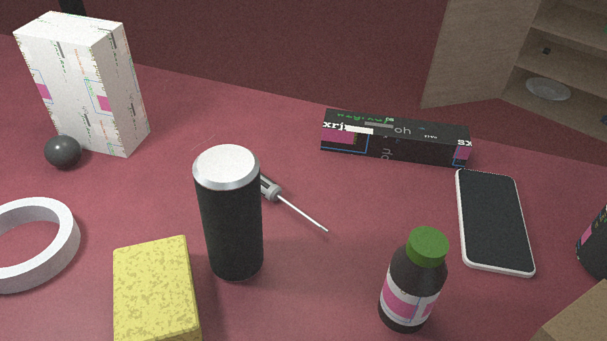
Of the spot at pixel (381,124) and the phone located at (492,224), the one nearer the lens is the phone located at (492,224).
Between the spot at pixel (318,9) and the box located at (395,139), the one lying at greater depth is the spot at pixel (318,9).
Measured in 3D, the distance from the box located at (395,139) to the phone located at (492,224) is 5.8 in.
